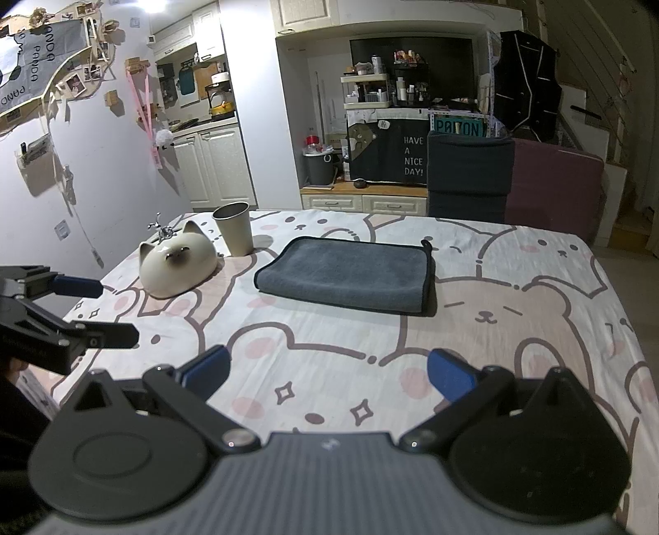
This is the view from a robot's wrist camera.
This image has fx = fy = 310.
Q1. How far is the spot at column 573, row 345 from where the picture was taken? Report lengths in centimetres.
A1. 34.5

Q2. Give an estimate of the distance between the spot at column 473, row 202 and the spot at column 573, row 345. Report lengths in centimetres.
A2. 99.2

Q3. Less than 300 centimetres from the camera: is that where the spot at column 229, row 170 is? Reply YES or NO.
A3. YES

